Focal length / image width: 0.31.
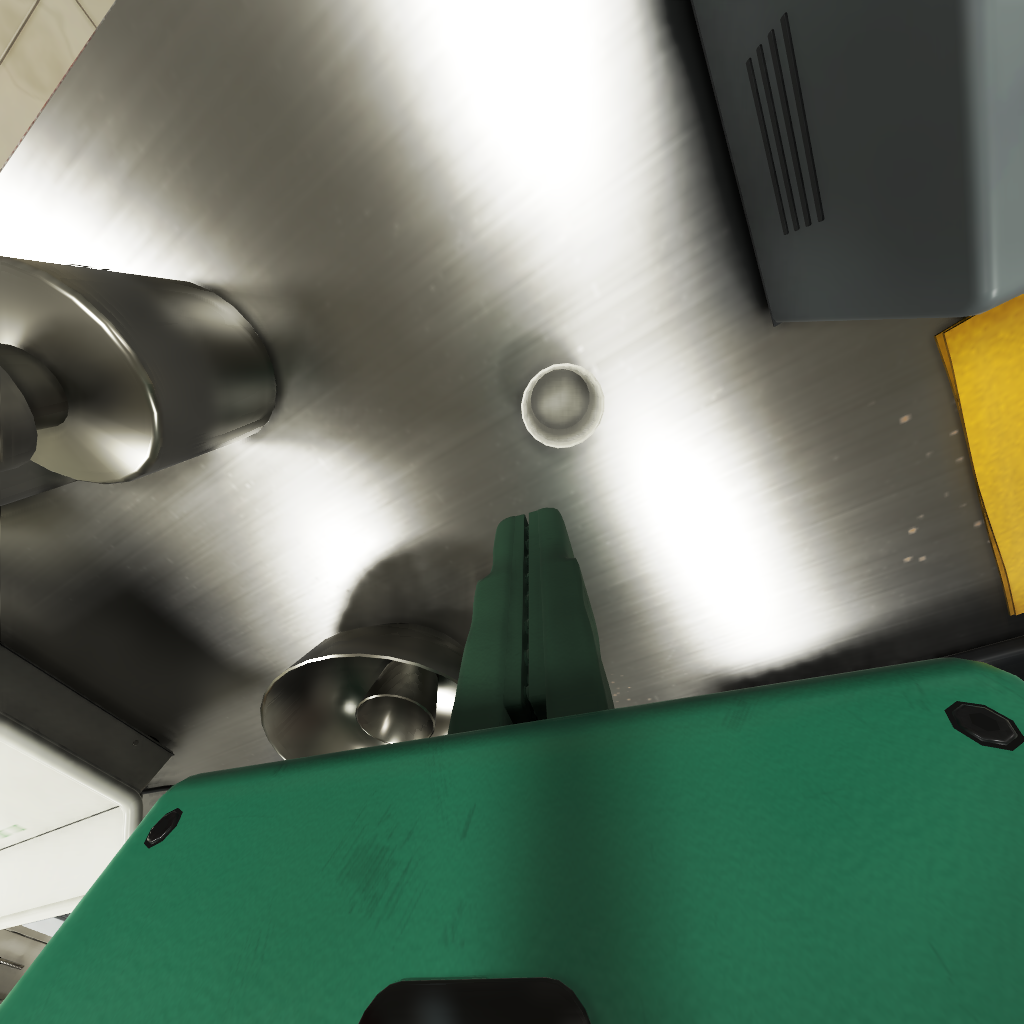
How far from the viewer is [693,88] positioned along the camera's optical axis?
0.160 metres

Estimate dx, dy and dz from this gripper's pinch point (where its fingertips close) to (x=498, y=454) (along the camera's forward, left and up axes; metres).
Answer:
(0.095, 0.018, 0.039)

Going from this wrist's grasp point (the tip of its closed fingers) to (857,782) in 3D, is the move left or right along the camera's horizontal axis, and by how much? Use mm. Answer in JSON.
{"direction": "right", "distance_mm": 21}

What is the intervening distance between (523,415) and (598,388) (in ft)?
0.140

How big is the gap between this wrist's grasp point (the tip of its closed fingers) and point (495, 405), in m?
0.107

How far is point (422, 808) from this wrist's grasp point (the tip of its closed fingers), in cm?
11.2

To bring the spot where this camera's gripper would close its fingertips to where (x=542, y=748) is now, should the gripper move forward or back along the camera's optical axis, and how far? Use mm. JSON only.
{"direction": "back", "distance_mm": 103}

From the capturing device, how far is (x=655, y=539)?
26.3 cm

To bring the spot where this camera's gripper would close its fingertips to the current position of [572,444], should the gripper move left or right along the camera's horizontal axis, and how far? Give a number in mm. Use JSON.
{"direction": "right", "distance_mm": 26}

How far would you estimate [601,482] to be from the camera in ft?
0.807

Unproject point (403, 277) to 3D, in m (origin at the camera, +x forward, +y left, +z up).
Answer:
(0.199, 0.060, 0.129)

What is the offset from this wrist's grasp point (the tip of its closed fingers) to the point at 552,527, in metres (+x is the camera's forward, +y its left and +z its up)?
(-0.036, -0.003, -0.004)

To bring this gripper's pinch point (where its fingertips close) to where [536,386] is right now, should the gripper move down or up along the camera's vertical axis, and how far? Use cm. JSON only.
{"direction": "up", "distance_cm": 7.7}

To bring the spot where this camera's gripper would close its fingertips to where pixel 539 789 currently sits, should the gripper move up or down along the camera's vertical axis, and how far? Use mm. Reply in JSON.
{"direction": "down", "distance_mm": 29}

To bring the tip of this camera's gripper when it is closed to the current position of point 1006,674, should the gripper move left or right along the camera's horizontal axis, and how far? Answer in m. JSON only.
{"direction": "right", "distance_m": 0.039}

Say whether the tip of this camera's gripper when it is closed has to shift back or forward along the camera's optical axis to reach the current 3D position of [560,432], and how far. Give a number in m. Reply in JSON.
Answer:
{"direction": "forward", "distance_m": 0.079}

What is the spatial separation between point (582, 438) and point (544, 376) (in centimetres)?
4.5

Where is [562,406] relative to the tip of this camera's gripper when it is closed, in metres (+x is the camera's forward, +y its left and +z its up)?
(0.077, -0.022, 0.066)

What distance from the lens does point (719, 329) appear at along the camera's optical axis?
0.201 meters

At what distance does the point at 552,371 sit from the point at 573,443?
1.80 inches
